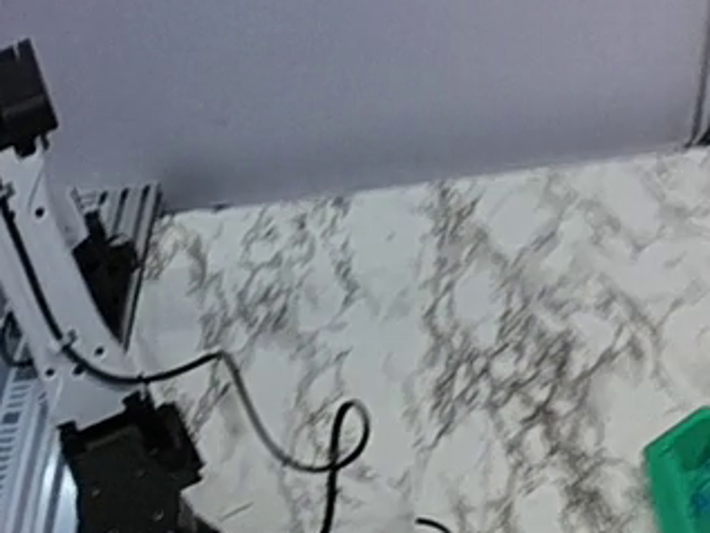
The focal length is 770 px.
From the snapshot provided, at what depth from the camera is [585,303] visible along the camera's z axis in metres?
0.74

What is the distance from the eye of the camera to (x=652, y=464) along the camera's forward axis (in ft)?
1.84

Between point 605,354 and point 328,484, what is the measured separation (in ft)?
0.92

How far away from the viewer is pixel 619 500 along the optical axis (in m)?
0.58

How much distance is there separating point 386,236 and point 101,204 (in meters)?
0.38

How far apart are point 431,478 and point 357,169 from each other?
47.3 cm

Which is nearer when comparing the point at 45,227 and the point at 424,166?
the point at 45,227

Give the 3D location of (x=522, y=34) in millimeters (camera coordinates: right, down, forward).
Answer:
(199, -271, 869)

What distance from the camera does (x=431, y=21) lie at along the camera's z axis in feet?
2.80

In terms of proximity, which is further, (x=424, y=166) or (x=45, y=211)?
(x=424, y=166)

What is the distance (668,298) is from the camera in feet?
2.39

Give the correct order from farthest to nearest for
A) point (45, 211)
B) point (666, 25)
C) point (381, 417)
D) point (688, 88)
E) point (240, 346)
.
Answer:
point (688, 88) > point (666, 25) > point (240, 346) > point (381, 417) > point (45, 211)

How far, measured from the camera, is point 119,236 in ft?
2.91

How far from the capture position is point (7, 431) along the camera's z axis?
693mm

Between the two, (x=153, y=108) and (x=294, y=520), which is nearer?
(x=294, y=520)

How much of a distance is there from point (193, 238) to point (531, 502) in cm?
48.9

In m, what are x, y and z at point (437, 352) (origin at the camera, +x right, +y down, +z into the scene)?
(0.077, 0.081, 0.717)

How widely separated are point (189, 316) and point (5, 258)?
369 millimetres

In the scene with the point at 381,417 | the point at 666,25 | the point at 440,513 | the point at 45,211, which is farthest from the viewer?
the point at 666,25

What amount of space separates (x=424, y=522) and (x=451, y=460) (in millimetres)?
63

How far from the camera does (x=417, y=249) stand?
827 mm

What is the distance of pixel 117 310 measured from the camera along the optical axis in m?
0.80

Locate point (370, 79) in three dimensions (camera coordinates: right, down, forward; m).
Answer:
(0.019, -0.221, 0.900)
